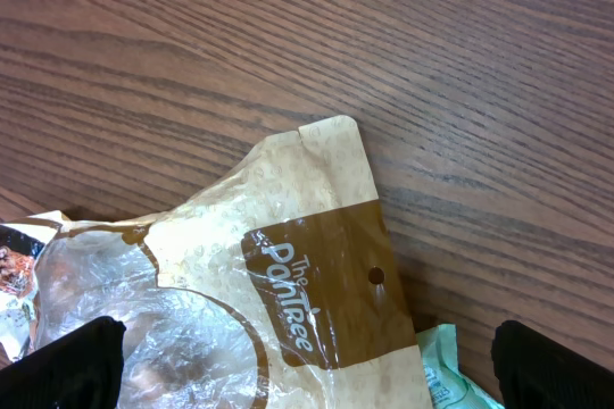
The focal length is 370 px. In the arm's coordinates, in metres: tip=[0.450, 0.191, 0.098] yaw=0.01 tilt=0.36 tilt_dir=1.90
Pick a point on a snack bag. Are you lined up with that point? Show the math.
Snack bag: pixel (246, 280)
Where the gripper would land: (335, 270)
Offset right in the picture ≈ -0.039 m
Offset up in the picture ≈ -0.005 m
Picture right, in the arm's axes = (cos(yaw), sin(yaw)) = (cos(0.01), sin(0.01)) = (1.000, 0.010)
Picture up, in the arm's axes = (-sin(yaw), cos(yaw)) = (-0.010, 1.000)
Move = offset right × picture right + offset up × picture up = -0.039 × (1.000, 0.010) + (-0.005) × (-0.010, 1.000) = (-0.039, -0.005) m
Target = tip + move = (0.450, 0.191) + (-0.039, -0.005) = (0.411, 0.186) m
Distance to move = √((-0.039)² + (-0.005)²) = 0.039 m
Lined up (within 0.02 m)? 0.039 ≥ 0.02, so no
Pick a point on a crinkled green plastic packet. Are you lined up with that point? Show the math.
Crinkled green plastic packet: pixel (455, 392)
Where the gripper would land: (335, 270)
Offset right in the picture ≈ 0.057 m
Offset up in the picture ≈ -0.063 m
Picture right, in the arm's axes = (cos(yaw), sin(yaw)) = (cos(0.01), sin(0.01)) = (1.000, 0.010)
Picture up, in the arm's axes = (-sin(yaw), cos(yaw)) = (-0.010, 1.000)
Move = offset right × picture right + offset up × picture up = 0.057 × (1.000, 0.010) + (-0.063) × (-0.010, 1.000) = (0.058, -0.062) m
Target = tip + move = (0.450, 0.191) + (0.058, -0.062) = (0.508, 0.129) m
Distance to move = √(0.058² + (-0.062)²) = 0.085 m
Lined up (within 0.02 m)? 0.085 ≥ 0.02, so no
